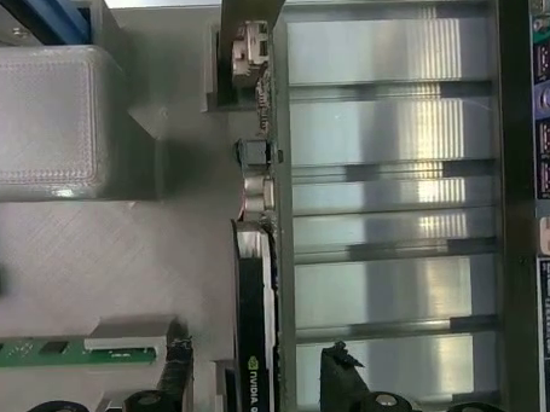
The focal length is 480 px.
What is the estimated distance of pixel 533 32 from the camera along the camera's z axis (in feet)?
0.742

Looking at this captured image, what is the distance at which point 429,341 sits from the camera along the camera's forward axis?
246 millimetres

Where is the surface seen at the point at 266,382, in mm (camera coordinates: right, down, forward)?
(-3, 58, 154)

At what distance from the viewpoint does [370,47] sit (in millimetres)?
241

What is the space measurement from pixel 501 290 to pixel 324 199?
3.76 inches

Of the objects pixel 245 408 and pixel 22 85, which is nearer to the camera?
pixel 22 85

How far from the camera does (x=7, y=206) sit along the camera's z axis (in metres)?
0.215

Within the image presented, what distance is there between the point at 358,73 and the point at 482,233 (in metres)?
0.102

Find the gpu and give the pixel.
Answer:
(253, 400)

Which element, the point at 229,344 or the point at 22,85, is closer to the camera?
the point at 22,85

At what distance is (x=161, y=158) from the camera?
0.224 meters

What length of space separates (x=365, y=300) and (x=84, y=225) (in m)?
0.143

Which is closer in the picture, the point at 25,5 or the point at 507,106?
the point at 25,5

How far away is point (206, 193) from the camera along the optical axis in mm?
227

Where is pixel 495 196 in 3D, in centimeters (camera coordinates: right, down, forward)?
(10.7, -0.5, 24.2)

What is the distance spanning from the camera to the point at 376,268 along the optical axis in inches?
9.56

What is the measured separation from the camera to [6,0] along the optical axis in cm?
11.8

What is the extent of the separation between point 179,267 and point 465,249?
144 mm
